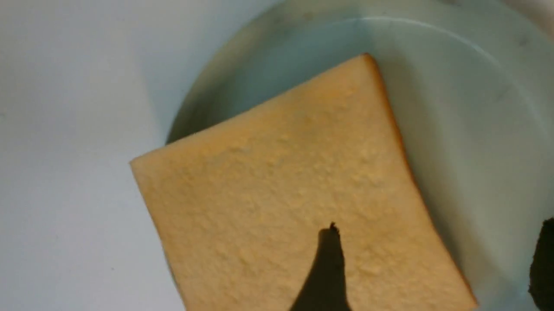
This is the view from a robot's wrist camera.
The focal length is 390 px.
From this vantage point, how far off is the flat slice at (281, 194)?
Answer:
It's roughly 18.4 centimeters from the lens.
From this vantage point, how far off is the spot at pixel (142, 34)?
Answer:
It's roughly 24.4 centimeters from the lens.
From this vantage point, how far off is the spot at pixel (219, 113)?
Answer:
It's roughly 22.3 centimeters from the lens.
